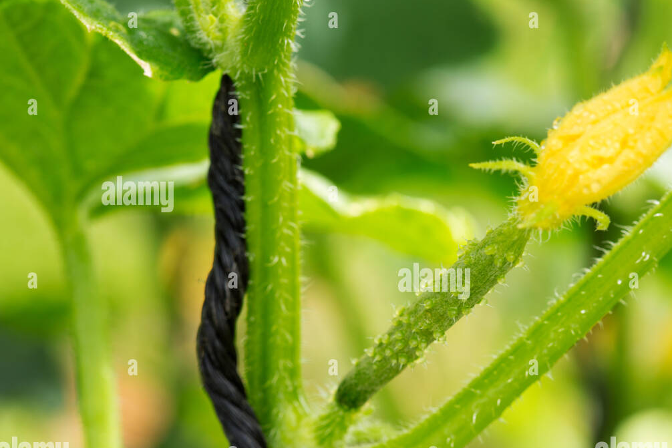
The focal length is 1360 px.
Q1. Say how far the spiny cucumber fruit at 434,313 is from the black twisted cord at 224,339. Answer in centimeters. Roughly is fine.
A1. Approximately 4 cm.

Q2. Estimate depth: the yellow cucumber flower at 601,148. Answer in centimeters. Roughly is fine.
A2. The yellow cucumber flower at 601,148 sits about 25 cm away.

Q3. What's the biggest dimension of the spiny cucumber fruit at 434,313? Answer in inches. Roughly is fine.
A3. Best guess, 2 in.

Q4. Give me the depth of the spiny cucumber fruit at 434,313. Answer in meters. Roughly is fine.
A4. Roughly 0.26 m.

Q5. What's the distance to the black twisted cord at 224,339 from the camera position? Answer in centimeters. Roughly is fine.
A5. That's 27 cm.

